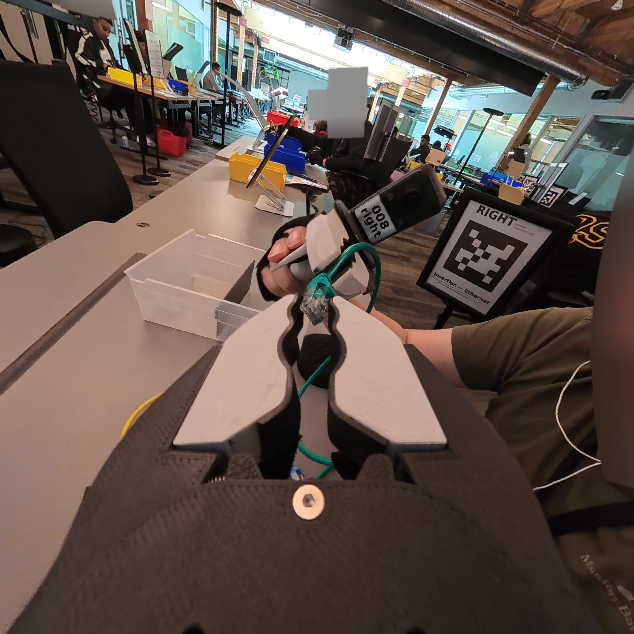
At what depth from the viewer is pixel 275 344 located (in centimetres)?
9.4

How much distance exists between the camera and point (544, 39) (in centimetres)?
429.9

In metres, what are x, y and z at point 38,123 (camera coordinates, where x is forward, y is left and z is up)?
(0.701, 0.733, 0.510)

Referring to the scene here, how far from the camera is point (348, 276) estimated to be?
169 millimetres

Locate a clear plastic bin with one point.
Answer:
[192, 275]

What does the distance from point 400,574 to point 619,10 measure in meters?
7.311

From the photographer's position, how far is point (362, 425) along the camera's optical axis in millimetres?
68

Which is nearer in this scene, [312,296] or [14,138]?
[312,296]

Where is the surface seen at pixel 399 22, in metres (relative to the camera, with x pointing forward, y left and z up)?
(4.565, -1.420, 5.052)

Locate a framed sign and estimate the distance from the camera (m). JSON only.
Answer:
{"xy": [480, 261], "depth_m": 0.739}

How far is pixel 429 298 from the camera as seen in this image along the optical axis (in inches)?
98.57

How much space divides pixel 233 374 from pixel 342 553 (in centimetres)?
5.3

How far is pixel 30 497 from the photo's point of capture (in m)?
0.261

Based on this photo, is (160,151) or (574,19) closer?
(160,151)

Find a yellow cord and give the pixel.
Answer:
(135,413)

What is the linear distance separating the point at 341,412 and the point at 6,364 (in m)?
0.506

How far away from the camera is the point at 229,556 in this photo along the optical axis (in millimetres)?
43

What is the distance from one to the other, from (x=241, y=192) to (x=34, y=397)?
118.0 centimetres

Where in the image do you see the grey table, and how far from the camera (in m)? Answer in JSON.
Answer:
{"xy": [85, 343], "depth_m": 0.407}

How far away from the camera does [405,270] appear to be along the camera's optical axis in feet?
9.368

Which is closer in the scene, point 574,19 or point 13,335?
point 13,335

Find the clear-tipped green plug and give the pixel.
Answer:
[314, 303]
